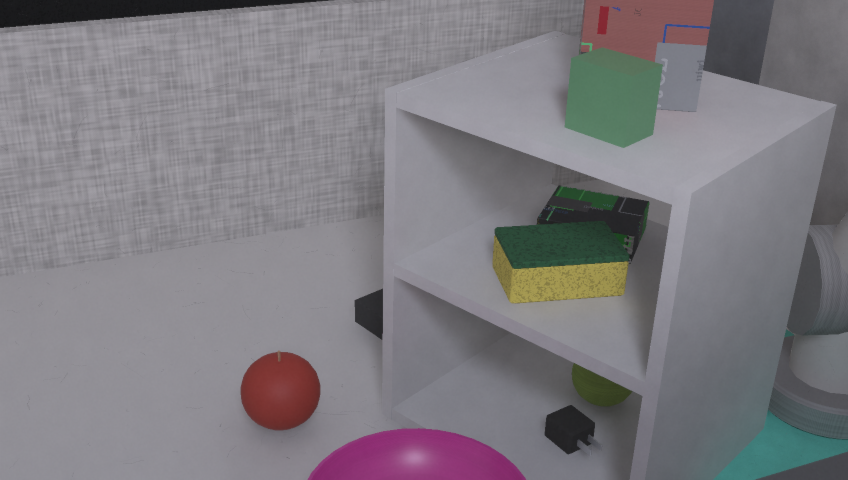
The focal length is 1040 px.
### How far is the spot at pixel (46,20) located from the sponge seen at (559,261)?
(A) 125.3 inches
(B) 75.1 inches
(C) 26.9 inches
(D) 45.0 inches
(A)

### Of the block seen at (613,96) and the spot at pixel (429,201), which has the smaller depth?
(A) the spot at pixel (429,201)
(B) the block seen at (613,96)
(B)

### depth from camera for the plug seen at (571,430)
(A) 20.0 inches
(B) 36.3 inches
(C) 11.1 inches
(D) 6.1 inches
(B)

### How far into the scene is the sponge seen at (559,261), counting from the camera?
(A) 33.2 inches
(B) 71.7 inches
(A)

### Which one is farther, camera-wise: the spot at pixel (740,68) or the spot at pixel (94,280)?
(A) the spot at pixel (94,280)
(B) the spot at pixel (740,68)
(B)

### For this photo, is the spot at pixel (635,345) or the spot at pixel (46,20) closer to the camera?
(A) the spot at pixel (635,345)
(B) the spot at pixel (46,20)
(A)

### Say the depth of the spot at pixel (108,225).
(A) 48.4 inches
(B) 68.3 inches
(A)

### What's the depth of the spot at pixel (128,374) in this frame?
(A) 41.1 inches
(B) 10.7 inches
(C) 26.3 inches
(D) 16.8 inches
(A)

